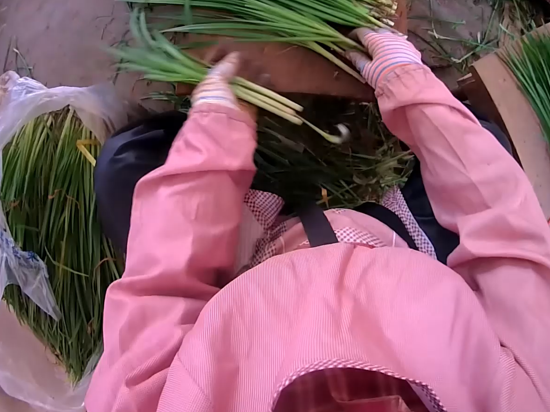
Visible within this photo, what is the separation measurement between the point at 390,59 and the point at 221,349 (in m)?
0.347

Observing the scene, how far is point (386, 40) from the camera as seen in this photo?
0.300 meters

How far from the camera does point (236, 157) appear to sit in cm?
28.5

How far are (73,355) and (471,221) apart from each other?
0.733m

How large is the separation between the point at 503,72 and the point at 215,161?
0.459m

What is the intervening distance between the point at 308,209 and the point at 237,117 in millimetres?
156

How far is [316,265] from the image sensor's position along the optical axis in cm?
25.7

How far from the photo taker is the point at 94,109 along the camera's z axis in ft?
1.240

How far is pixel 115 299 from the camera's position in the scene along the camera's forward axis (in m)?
0.238

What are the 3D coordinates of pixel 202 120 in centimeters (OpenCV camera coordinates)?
(-7.5, -8.9, 28.0)

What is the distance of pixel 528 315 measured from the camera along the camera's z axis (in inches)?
5.45

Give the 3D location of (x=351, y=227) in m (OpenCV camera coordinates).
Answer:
(0.093, 0.025, 0.337)

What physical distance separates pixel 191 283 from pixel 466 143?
30.7 cm

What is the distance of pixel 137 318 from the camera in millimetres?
224

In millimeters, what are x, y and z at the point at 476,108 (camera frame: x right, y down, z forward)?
(347, -185, 390)

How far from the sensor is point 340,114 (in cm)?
59.8

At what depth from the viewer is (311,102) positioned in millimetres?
600
